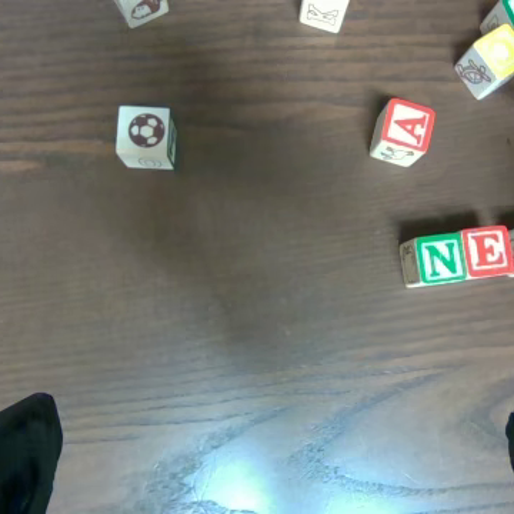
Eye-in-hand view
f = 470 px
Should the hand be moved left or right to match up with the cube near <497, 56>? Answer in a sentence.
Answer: In this image, the cube near <497, 56> sits on the gripper's right.
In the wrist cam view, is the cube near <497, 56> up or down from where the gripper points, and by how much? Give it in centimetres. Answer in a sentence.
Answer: In the wrist camera image, the vertical offset of the cube near <497, 56> from the gripper's pointing line is 5.8 cm up.
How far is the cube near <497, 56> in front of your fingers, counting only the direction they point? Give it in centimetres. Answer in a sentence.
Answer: Depth-wise, along the approach, the cube near <497, 56> lies in front of the fingers by 25.4 cm.
